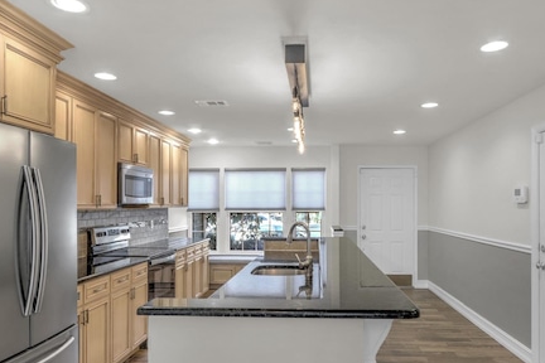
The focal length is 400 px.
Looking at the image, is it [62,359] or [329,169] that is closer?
[62,359]

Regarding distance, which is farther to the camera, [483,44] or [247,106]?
[247,106]

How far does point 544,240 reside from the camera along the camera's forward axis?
3240mm

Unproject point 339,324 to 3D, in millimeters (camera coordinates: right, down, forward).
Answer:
(306, 646, 1770)

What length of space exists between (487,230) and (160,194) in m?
3.91

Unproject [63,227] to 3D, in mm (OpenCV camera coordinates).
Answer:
(-1177, 264, 2340)

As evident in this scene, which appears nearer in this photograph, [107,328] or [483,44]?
[483,44]

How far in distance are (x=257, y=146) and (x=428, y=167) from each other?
9.75ft

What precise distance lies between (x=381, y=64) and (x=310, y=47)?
0.63 metres

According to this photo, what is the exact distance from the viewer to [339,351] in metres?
1.77

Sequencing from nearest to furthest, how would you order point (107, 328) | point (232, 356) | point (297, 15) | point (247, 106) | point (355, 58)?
1. point (232, 356)
2. point (297, 15)
3. point (355, 58)
4. point (107, 328)
5. point (247, 106)

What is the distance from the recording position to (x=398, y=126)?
17.1ft

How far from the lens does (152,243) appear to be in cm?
548

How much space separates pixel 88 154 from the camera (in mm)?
3543

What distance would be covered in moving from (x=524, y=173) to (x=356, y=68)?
1.97 metres

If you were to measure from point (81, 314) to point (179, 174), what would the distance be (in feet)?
10.2

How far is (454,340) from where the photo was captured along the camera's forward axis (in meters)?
4.08

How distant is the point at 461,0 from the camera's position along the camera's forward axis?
6.45 feet

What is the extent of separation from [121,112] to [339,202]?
3936 mm

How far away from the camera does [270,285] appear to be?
7.25ft

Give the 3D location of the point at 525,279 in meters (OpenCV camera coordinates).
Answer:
(2.32, 0.89, 3.50)

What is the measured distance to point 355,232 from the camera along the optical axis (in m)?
6.88

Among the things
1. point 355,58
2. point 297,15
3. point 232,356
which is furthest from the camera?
point 355,58
